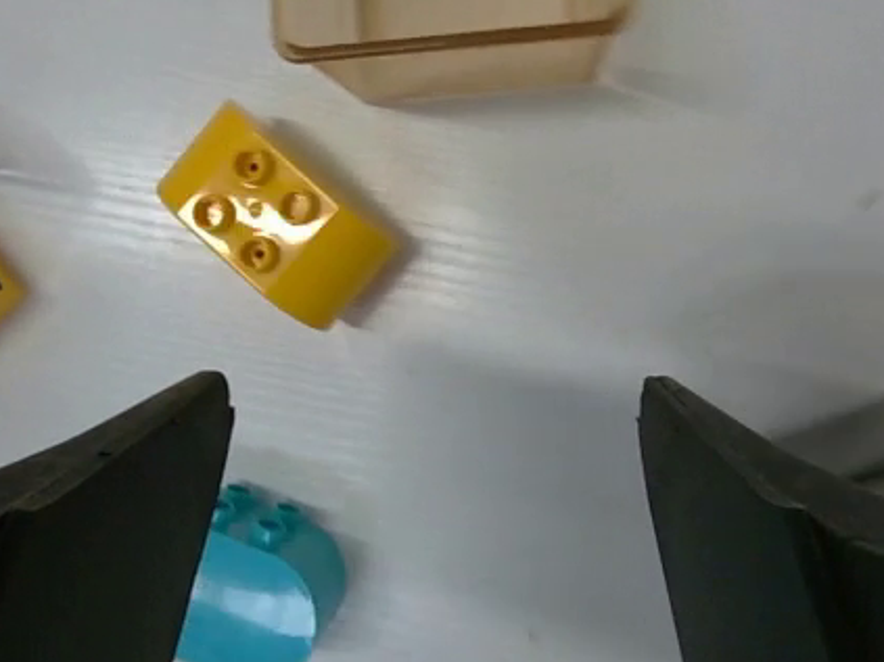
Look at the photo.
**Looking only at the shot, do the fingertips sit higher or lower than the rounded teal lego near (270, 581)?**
higher

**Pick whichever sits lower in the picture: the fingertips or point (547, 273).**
the fingertips

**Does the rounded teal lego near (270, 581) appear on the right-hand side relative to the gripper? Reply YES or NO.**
NO

